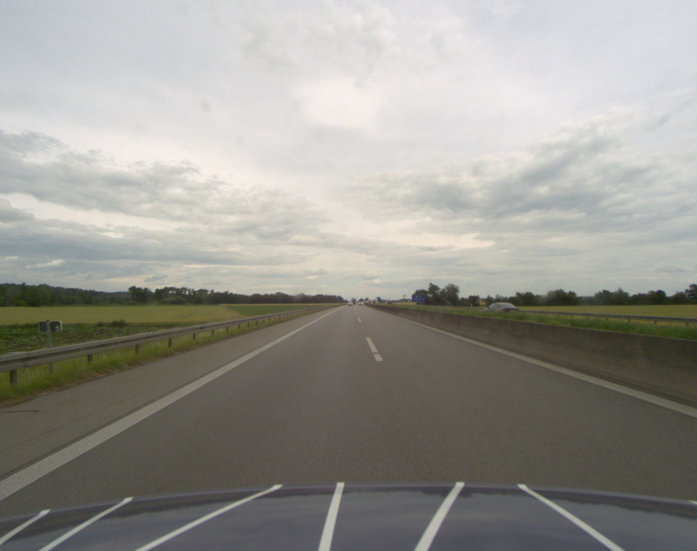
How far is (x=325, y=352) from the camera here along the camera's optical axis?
36.8 ft

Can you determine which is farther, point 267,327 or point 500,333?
point 267,327

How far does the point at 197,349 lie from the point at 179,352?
120 centimetres

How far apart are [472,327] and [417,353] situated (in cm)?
437

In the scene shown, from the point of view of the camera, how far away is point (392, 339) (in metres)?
14.6

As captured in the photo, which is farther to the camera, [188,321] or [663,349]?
[188,321]

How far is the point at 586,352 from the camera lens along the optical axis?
7221 millimetres

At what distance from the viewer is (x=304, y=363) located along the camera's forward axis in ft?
30.8

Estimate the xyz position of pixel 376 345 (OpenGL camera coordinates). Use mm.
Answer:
(1029, -2613, -12862)

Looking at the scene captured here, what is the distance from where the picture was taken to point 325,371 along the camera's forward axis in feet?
26.7

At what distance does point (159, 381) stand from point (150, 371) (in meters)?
1.66

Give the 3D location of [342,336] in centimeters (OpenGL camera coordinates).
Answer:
(-29, -290, -1639)

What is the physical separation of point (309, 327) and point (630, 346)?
1765 cm

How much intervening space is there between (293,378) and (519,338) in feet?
21.8

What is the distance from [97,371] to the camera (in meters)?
8.09

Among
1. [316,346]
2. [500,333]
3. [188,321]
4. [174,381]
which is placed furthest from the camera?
[188,321]

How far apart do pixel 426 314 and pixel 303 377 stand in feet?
54.2

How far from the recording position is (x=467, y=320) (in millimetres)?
14898

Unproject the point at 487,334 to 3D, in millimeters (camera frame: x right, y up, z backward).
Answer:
(4893, -2101, -12439)

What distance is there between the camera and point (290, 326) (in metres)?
23.6

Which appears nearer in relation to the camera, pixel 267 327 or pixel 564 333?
pixel 564 333

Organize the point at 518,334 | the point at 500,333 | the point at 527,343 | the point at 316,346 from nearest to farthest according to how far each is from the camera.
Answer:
1. the point at 527,343
2. the point at 518,334
3. the point at 500,333
4. the point at 316,346

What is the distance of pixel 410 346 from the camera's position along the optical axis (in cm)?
1230
